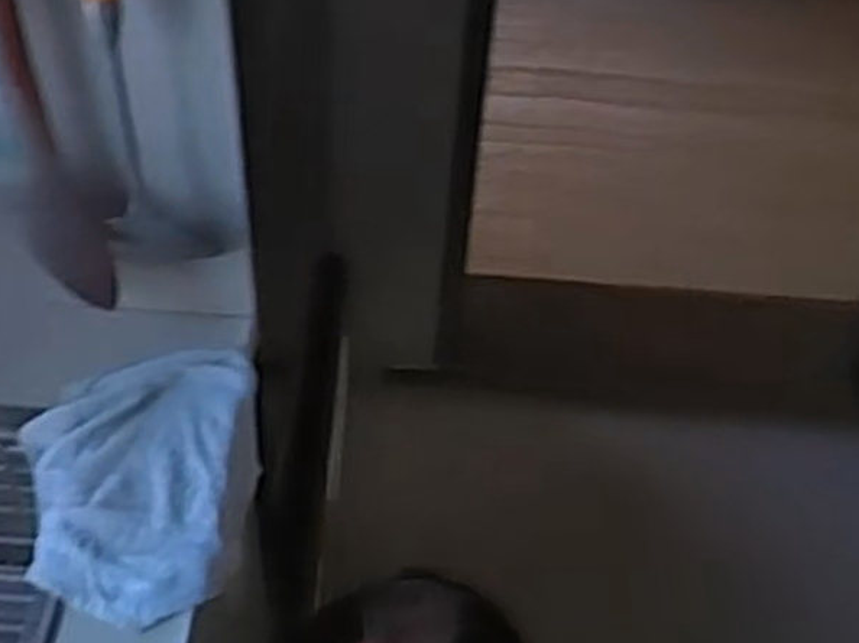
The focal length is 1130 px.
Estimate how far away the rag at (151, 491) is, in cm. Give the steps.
Edge pixels: (140, 363), (138, 632)
Real span ≈ 19.5 cm
Span in the image = √((140 - 138)² + (632 - 363)²) = 269 px
Distance from the camera = focal length · real span / span in the image = 1130 · 19.5 / 269 = 81.9 cm
